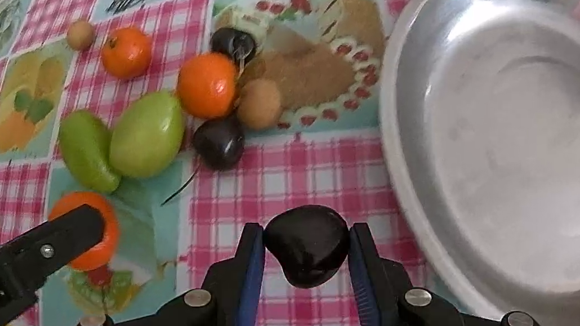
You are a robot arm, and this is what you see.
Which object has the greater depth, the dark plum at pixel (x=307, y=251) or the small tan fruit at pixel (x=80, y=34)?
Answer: small tan fruit
